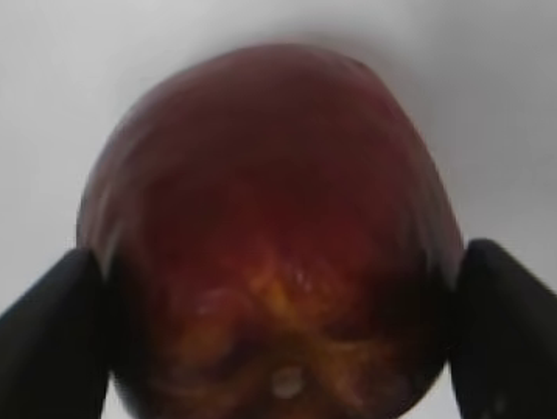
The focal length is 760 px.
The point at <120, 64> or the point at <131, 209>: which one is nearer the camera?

the point at <131, 209>

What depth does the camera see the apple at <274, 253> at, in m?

about 0.099 meters

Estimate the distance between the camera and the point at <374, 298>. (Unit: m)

about 0.102 meters

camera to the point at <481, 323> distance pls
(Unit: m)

about 0.108 meters

